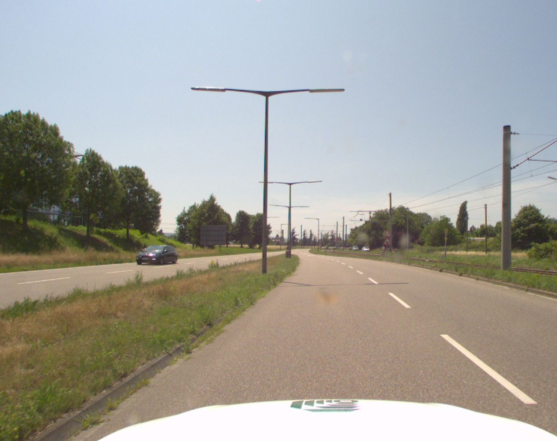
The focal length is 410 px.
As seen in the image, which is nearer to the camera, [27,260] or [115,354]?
[115,354]

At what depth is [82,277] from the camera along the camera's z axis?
19.0 meters

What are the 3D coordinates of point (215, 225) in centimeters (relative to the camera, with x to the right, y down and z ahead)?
(-1015, 93, 7084)

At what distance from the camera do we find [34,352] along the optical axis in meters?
5.17

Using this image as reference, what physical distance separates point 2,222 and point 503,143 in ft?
132

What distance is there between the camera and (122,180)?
5604 centimetres

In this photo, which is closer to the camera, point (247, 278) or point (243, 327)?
point (243, 327)

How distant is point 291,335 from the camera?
22.4 ft

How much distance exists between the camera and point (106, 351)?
5.29 metres

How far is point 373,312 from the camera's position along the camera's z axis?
8.73 metres

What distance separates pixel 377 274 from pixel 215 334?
1423 centimetres

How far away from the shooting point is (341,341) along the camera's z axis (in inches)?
243

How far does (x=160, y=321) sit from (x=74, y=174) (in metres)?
46.5

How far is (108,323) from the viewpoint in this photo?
6655mm

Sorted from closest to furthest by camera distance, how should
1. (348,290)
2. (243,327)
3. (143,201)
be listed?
(243,327)
(348,290)
(143,201)

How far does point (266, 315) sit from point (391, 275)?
36.8ft

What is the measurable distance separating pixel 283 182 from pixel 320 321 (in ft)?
135

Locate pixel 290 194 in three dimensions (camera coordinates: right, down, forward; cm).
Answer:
(165, -297, 4833)

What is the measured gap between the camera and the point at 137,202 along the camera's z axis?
55173mm

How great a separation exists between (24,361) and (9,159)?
120 feet

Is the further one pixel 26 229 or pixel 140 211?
pixel 140 211

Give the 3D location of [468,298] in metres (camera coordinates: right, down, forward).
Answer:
(5.06, 2.03, 10.39)

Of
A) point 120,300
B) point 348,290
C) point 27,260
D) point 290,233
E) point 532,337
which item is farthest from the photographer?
point 290,233
